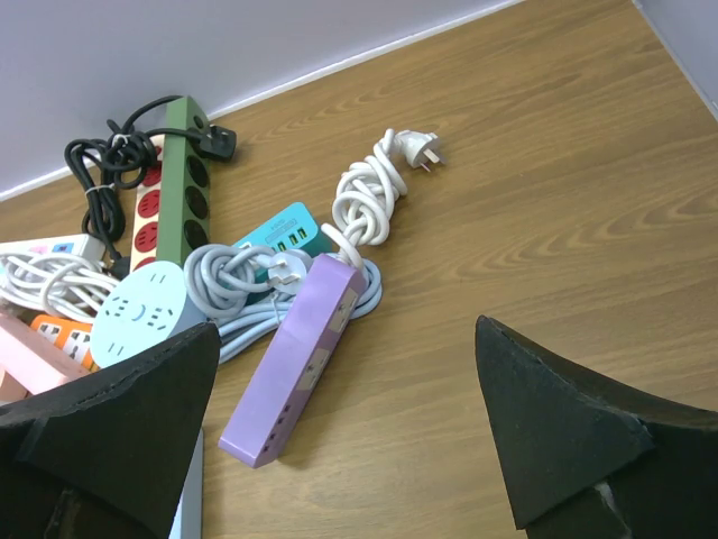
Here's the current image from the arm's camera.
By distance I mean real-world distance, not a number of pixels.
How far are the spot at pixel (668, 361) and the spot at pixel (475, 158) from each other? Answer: 22.3 centimetres
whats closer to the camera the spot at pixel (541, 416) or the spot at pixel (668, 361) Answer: the spot at pixel (541, 416)
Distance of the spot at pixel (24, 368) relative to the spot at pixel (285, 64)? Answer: 41.6 centimetres
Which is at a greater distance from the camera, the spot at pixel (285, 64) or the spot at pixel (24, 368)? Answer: the spot at pixel (285, 64)
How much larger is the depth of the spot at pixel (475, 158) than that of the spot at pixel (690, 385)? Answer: 12.8 centimetres
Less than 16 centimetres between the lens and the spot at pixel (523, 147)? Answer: no
